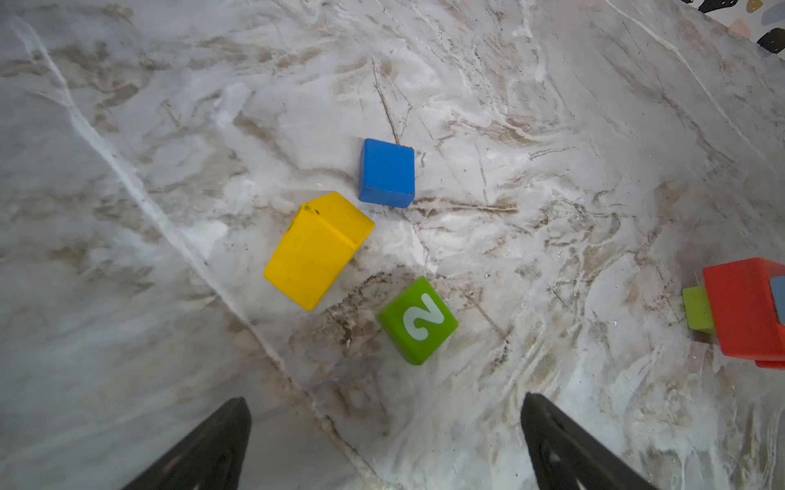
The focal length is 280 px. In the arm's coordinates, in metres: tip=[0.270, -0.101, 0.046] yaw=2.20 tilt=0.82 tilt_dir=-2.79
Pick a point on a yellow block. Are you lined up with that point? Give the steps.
Yellow block: pixel (317, 250)
Where the gripper would land if lowered vertically: (359, 400)
Offset right in the picture ~ -0.026 m
Offset up in the picture ~ 0.061 m
Picture right, in the arm's axes = (cos(yaw), sin(yaw)) = (cos(2.20), sin(2.20)) = (-0.589, 0.808)
Picture up, in the arm's axes = (-sin(yaw), cos(yaw)) = (-0.808, -0.589)
Move = offset right * picture right + offset up * picture up = -0.026 * (-0.589, 0.808) + 0.061 * (-0.808, -0.589) = (-0.034, -0.057) m
New position = tip + move = (0.270, -0.101) + (-0.034, -0.057) = (0.236, -0.158) m
Length of the move = sqrt((-0.034)**2 + (-0.057)**2) = 0.066 m
Lined up (within 0.02 m)? 0.066 >= 0.02, so no
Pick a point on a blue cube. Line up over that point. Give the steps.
Blue cube: pixel (386, 172)
Where the gripper would land if lowered vertically: (359, 400)
Offset right in the picture ~ 0.009 m
Offset up in the picture ~ 0.109 m
Picture right, in the arm's axes = (cos(yaw), sin(yaw)) = (cos(2.20), sin(2.20)) = (-0.589, 0.808)
Picture up, in the arm's axes = (-sin(yaw), cos(yaw)) = (-0.808, -0.589)
Move = offset right * picture right + offset up * picture up = 0.009 * (-0.589, 0.808) + 0.109 * (-0.808, -0.589) = (-0.093, -0.057) m
New position = tip + move = (0.270, -0.101) + (-0.093, -0.057) = (0.177, -0.158) m
Length of the move = sqrt((-0.093)**2 + (-0.057)**2) = 0.109 m
Already lined up (within 0.02 m)? 0.109 >= 0.02, so no
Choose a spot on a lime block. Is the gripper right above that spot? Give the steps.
Lime block: pixel (696, 307)
Where the gripper would land if lowered vertically: (359, 400)
Offset right in the picture ~ 0.258 m
Offset up in the picture ~ 0.051 m
Picture right, in the arm's axes = (cos(yaw), sin(yaw)) = (cos(2.20), sin(2.20)) = (-0.589, 0.808)
Picture up, in the arm's axes = (-sin(yaw), cos(yaw)) = (-0.808, -0.589)
Move = offset right * picture right + offset up * picture up = 0.258 * (-0.589, 0.808) + 0.051 * (-0.808, -0.589) = (-0.193, 0.178) m
New position = tip + move = (0.270, -0.101) + (-0.193, 0.178) = (0.077, 0.077) m
Length of the move = sqrt((-0.193)**2 + 0.178**2) = 0.263 m
Lined up (within 0.02 m)? 0.263 >= 0.02, so no
